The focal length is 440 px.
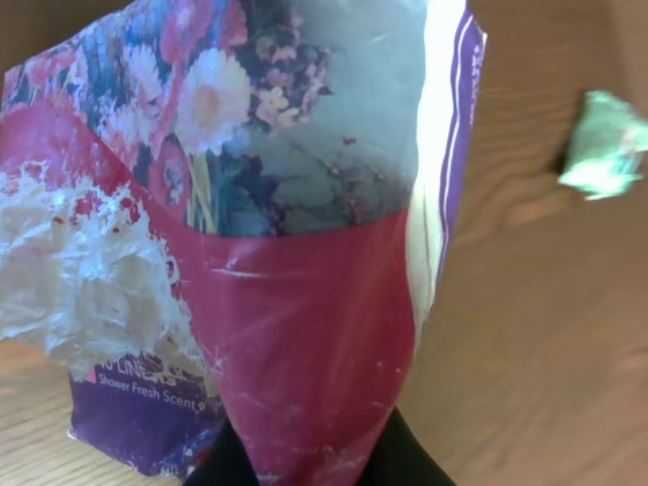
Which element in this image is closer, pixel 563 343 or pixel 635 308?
pixel 563 343

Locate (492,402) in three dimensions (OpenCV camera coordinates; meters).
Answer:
(0.134, 0.128, 0.357)

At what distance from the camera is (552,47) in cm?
45.4

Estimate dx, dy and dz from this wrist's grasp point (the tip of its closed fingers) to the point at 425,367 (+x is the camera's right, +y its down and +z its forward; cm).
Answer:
(7.9, 5.7, 22.9)

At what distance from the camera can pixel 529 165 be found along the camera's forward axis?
16.29 inches

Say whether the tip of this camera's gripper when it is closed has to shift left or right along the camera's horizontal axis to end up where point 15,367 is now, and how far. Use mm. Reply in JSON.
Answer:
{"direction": "left", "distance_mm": 138}

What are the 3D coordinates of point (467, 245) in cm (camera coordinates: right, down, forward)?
(11.5, 0.2, 35.9)

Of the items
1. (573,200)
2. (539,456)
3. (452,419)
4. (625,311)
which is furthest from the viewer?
(625,311)

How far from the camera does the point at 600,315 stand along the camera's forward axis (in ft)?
1.475

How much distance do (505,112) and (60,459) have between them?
41.7 centimetres

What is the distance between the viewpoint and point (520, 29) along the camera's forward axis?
43.0 centimetres

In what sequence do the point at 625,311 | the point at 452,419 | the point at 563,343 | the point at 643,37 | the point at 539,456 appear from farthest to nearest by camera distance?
1. the point at 643,37
2. the point at 625,311
3. the point at 563,343
4. the point at 539,456
5. the point at 452,419

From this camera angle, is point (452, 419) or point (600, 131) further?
point (600, 131)

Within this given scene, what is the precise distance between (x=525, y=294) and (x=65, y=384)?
355 millimetres

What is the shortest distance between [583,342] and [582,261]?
7.8 centimetres

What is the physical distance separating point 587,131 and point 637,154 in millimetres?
48

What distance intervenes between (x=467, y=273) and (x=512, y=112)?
16.3cm

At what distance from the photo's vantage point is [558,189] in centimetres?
43.3

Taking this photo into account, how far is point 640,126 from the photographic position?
1.441ft

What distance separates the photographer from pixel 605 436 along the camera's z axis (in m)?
0.434

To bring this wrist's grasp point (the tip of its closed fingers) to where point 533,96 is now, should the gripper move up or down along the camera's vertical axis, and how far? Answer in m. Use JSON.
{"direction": "up", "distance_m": 0.175}

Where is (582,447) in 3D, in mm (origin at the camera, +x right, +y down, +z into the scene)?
(237, 188, 414)

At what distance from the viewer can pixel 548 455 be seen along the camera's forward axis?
38.8cm

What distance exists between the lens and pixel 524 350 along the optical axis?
15.12 inches

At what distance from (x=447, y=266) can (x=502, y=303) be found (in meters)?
0.070

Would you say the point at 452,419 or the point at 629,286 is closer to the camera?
the point at 452,419

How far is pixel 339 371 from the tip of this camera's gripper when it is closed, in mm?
46
